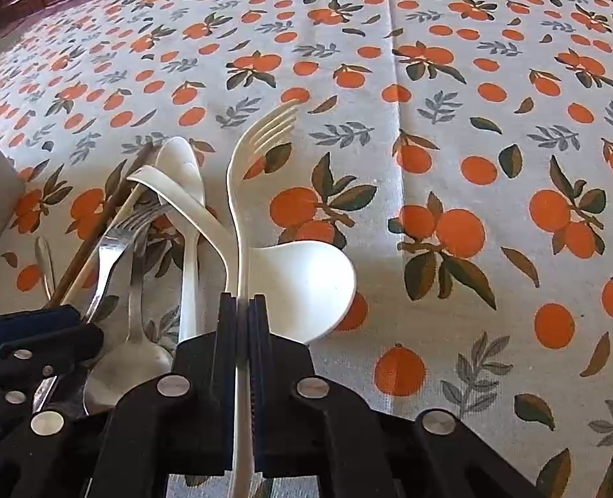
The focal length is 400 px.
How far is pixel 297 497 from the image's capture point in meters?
0.13

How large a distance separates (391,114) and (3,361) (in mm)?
244

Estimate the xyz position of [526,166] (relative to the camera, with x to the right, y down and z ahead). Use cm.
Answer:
(12.6, -4.2, 20.1)

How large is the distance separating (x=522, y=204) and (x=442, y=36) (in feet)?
0.59

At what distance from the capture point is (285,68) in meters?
0.29

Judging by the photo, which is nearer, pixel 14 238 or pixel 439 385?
pixel 439 385

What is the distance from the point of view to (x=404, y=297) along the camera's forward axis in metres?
0.17

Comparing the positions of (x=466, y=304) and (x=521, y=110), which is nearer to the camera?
(x=466, y=304)

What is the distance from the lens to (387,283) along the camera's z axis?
176 millimetres

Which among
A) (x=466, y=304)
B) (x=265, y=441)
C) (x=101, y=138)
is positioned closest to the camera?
(x=265, y=441)

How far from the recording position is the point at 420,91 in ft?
0.82

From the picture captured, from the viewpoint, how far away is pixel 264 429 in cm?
7.5

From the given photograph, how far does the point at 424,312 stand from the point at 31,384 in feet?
0.52

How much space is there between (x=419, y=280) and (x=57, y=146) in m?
0.30

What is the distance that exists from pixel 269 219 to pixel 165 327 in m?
0.07

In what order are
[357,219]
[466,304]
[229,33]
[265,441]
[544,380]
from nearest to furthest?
[265,441]
[544,380]
[466,304]
[357,219]
[229,33]

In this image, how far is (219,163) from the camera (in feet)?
0.78

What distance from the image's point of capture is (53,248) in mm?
218

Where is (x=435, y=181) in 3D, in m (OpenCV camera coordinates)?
(0.069, -0.034, 0.205)

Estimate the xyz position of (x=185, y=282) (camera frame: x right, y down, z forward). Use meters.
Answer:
(-0.057, 0.017, 0.184)

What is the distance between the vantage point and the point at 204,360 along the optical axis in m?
0.09

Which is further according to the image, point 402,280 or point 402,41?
point 402,41

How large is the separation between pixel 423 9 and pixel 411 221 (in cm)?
25.3
